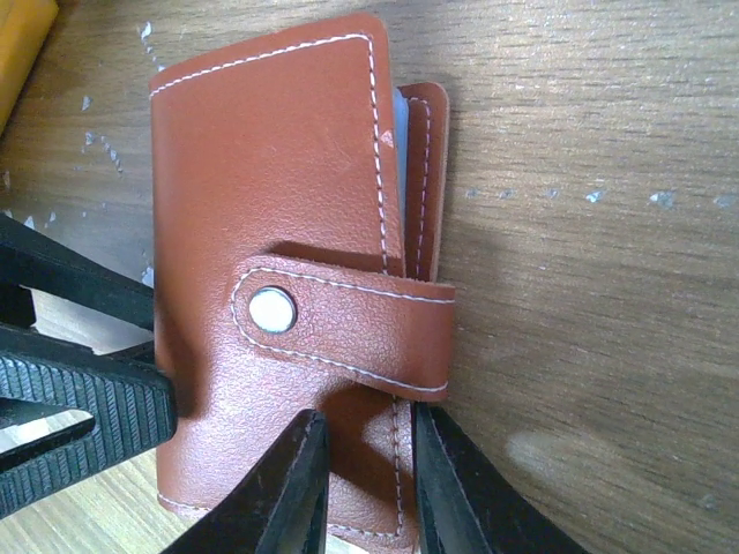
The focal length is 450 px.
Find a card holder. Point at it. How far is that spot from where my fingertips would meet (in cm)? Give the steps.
Where the fingertips would meet: at (373, 434), depth ~ 9.6 cm
Card holder: at (275, 156), depth ~ 8.8 cm
Forward = object depth - fingertip depth = 8.8 - 9.6 = -0.8 cm
Right of the fingertips ~ -1.9 cm
Down from the fingertips ~ -5.7 cm
Distance = sqrt(forward**2 + right**2 + down**2) = sqrt((-0.8)**2 + (-1.9)**2 + (-5.7)**2) = 6.1 cm
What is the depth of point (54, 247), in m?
0.130
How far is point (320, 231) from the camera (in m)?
0.087
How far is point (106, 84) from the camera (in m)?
0.170
